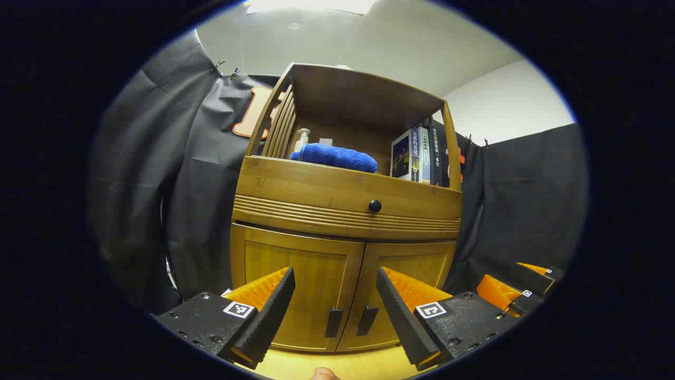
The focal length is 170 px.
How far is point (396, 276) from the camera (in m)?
0.122
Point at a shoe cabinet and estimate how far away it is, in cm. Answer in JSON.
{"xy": [345, 210], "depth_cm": 30.6}
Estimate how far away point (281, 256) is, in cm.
28.3
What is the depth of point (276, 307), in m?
0.083
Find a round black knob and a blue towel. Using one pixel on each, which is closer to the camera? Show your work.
Round black knob: pixel (375, 206), depth: about 30.7 cm
Blue towel: pixel (335, 157), depth: about 34.8 cm
Depths: 30.7 < 34.8
Closer to the camera: round black knob
